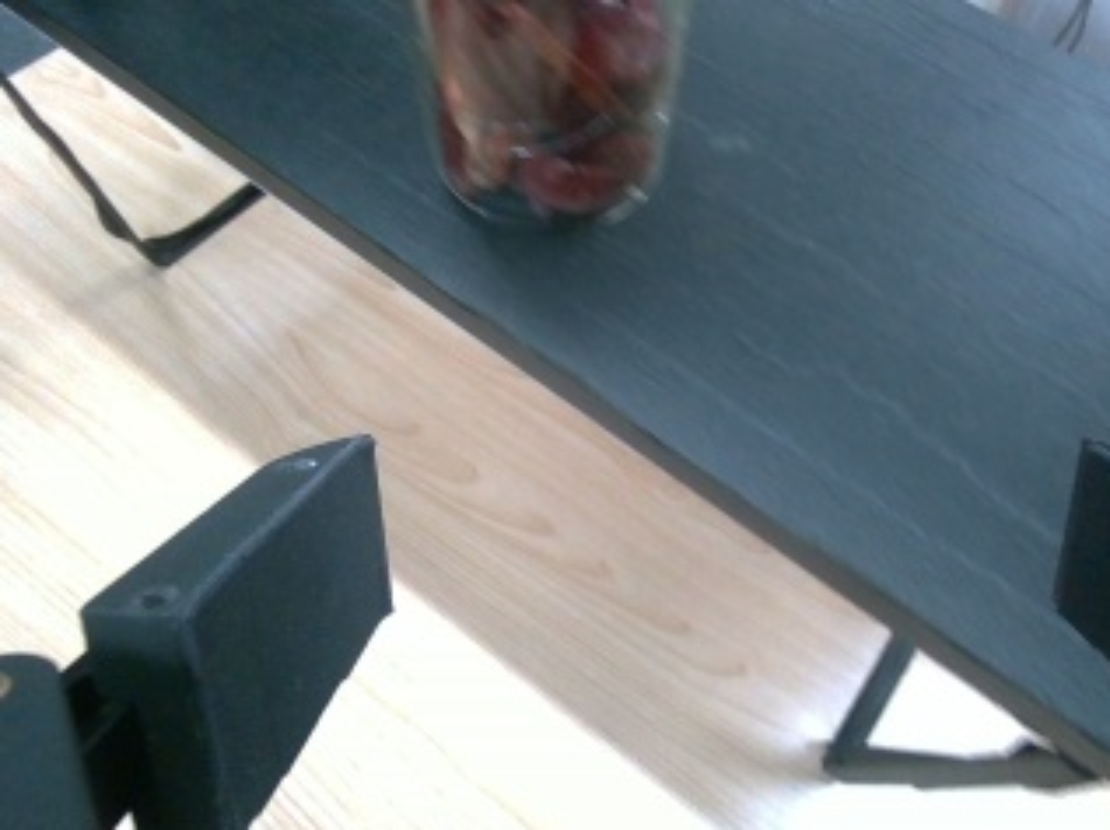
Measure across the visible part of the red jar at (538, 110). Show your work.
True span ≈ 5.5 cm
Edges: (435, 110), (670, 110)
Span in the image = 670 - 435 = 235 px
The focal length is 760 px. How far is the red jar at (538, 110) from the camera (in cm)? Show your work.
Distance from the camera = focal length · true span / span in the image = 760 · 5.5 / 235 = 17.8 cm
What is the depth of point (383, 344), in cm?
42.4
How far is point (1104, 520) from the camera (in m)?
0.088
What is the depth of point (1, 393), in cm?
39.3
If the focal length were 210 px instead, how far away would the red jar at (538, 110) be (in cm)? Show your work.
Distance from the camera = focal length · true span / span in the image = 210 · 5.5 / 235 = 4.9 cm
